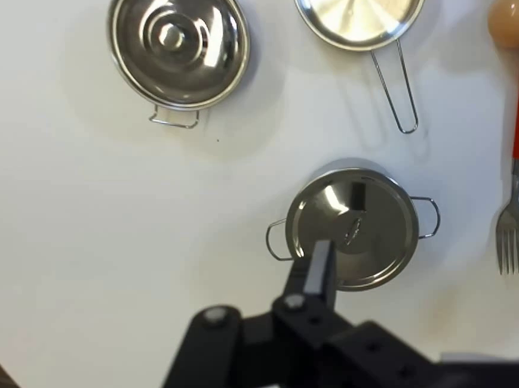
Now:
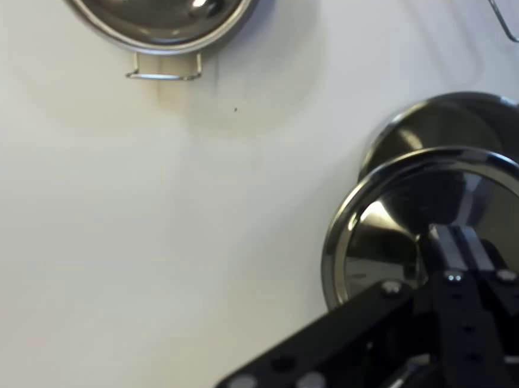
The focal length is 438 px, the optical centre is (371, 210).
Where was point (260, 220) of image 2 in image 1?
[226, 216]
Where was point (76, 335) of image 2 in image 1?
[85, 274]
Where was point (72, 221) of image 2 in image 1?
[94, 197]
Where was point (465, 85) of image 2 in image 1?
[375, 150]
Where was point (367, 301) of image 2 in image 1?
on the gripper
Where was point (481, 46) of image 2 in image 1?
[388, 127]
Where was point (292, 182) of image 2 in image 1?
[251, 195]
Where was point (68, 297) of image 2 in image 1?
[84, 248]
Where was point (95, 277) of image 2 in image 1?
[104, 237]
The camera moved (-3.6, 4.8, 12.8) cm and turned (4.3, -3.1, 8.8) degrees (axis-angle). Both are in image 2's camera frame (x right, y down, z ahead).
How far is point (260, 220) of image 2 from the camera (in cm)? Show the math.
In image 1: (226, 216)
Lens distortion: small
With the camera's turn undone = (226, 216) rotated by (-4.3, 3.1, -8.8) degrees = (256, 269)
Disparity in y = 269 - 220 = 49 px
Pixels from centre = 269 - 210 = 59 px
Depth = (focal length · move down - pixels from centre · move ahead) / disparity = (438 · 4.8 - 59 · 12.8) / 49 = (2102.4 - 755.2) / 49 = 1347.2 / 49 = 27.5 cm
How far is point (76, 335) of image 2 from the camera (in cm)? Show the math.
In image 1: (85, 274)
Lens distortion: small
With the camera's turn undone = (85, 274) rotated by (-4.3, 3.1, -8.8) degrees = (128, 346)
Disparity in x = 128 - 76 = 52 px
Pixels from centre = 128 - 371 = -243 px
Depth = (focal length · move right - pixels from centre · move ahead) / disparity = (438 · (-3.6) - (-243) · 12.8) / 52 = (-1576.8 - (-3110.4)) / 52 = 1533.6 / 52 = 29.5 cm
